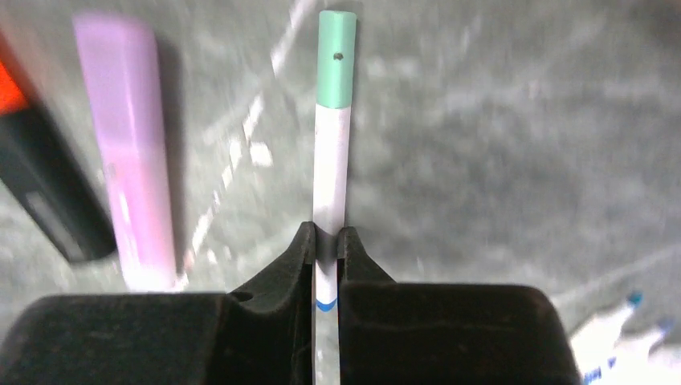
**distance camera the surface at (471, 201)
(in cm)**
Close to 15cm.

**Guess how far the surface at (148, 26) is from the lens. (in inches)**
Depth: 5in.

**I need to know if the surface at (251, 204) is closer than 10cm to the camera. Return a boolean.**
False

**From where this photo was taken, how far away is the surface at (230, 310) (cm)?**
Roughly 3cm.

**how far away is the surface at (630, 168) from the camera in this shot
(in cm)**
Roughly 14cm.

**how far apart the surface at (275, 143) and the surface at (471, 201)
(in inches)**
Around 3in.

